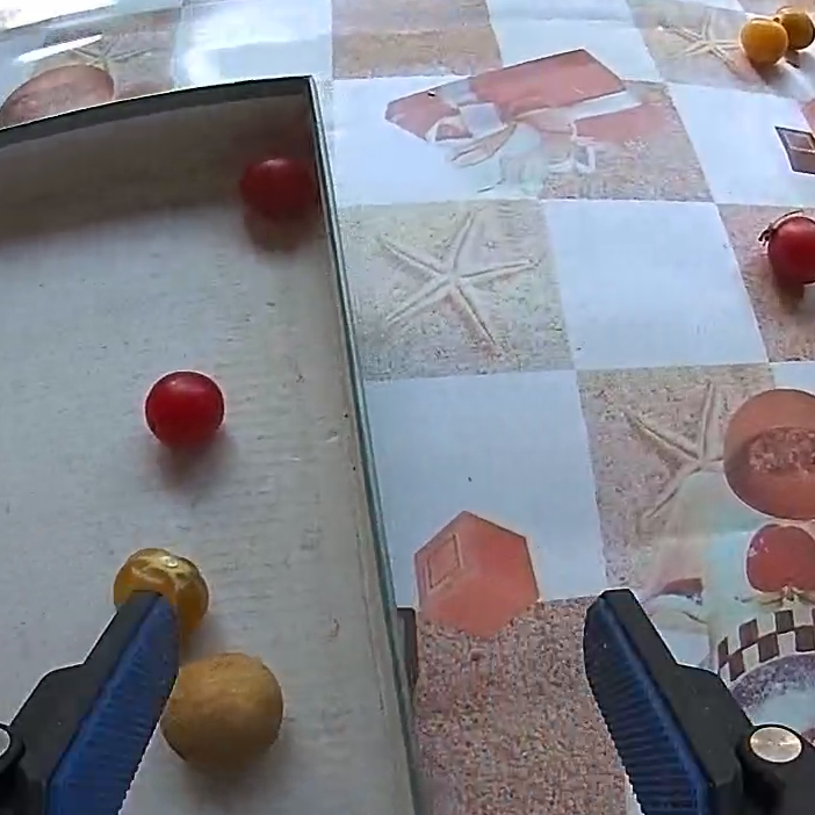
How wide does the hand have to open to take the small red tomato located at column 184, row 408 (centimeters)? around 2.0 centimeters
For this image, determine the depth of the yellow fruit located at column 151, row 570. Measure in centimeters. around 15.5 centimeters
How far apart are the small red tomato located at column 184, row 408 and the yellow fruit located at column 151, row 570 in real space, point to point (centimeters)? around 4.2 centimeters
